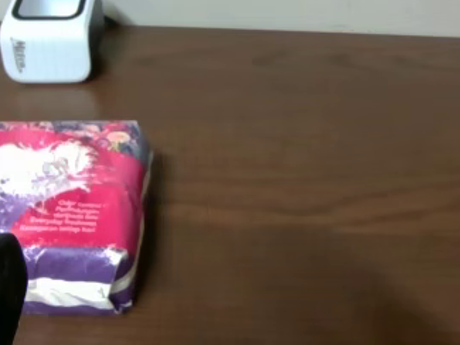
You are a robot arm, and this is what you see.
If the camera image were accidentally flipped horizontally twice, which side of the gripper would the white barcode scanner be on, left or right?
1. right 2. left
2. left

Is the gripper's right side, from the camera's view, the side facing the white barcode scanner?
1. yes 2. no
2. no

